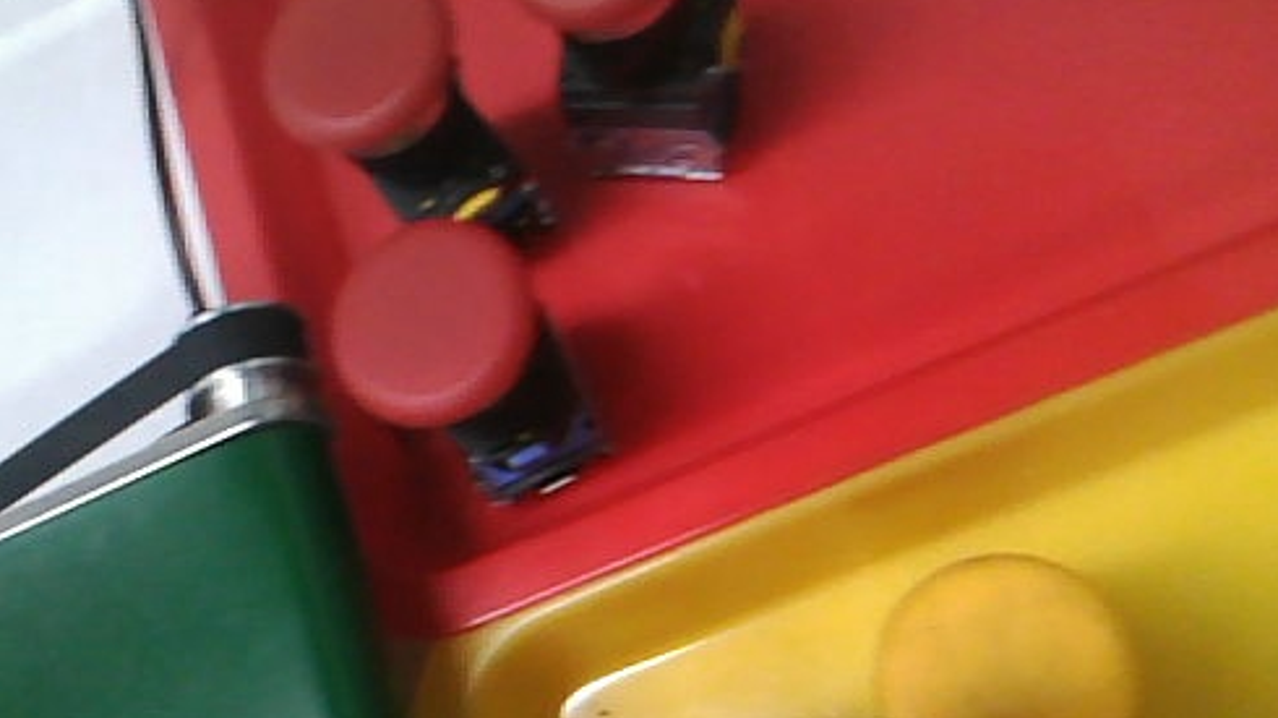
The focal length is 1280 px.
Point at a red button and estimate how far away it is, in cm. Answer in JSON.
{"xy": [434, 317], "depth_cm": 22.7}
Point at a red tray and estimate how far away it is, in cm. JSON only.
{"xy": [1031, 163], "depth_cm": 28.5}
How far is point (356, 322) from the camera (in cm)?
23.2
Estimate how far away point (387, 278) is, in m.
0.231
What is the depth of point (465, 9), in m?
0.332
